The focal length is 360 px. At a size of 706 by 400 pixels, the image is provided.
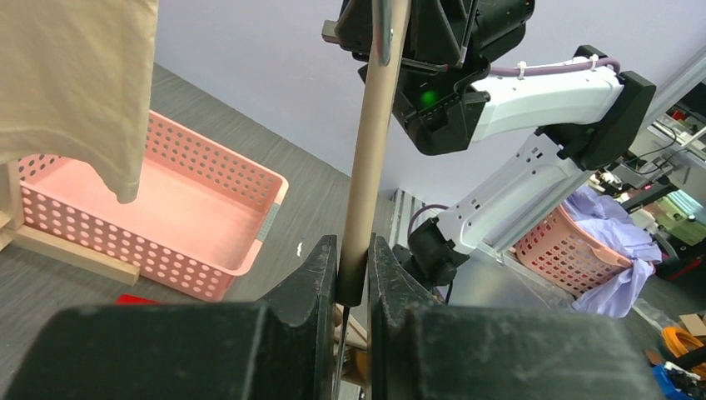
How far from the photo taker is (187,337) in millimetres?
33

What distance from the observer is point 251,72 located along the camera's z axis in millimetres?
792

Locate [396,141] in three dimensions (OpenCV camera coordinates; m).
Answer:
(0.101, -0.139, 0.823)

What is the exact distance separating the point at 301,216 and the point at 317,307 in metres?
0.580

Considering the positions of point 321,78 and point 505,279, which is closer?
point 321,78

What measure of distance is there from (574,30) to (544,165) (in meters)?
0.344

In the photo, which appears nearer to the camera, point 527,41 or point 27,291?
point 27,291

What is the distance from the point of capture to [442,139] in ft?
1.032

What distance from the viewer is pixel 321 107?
0.806 metres

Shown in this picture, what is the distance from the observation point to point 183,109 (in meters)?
0.704

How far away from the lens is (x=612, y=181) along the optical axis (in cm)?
112.5

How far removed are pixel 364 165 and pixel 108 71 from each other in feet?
0.629

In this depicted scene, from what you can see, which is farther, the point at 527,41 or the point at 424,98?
the point at 527,41

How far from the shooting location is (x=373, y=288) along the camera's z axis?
0.092 metres

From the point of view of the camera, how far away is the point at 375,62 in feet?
0.379

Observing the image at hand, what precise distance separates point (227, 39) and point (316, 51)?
0.197 metres

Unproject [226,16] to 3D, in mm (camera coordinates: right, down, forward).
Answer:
(-261, -386, 742)
